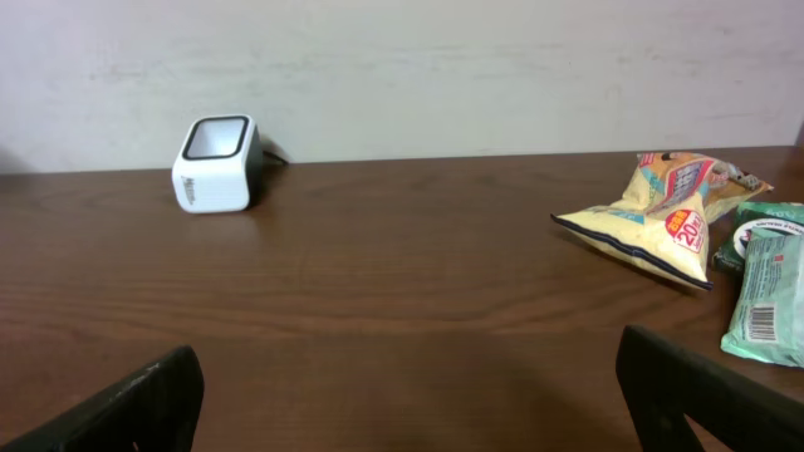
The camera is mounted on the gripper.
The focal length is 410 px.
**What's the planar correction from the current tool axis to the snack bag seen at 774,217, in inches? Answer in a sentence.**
The sideways and vertical offset from the gripper's axis to the snack bag seen at 774,217 is 12.8 inches to the right and 2.7 inches down.

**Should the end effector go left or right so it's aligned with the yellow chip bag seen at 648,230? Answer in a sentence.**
From the hand's current position, the yellow chip bag seen at 648,230 is to the right.

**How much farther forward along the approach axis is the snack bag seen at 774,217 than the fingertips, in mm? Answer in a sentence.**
The remaining forward travel before the fingers are even with the snack bag seen at 774,217 is 253 millimetres.

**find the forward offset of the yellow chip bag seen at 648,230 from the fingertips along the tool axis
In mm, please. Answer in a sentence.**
Along the tool axis, the yellow chip bag seen at 648,230 sits beyond the tool tip by 236 millimetres.

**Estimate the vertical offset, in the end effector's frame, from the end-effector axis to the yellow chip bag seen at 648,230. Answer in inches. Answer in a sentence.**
The gripper's vertical error to the yellow chip bag seen at 648,230, expressed in its own frame, is 2.9 inches down.

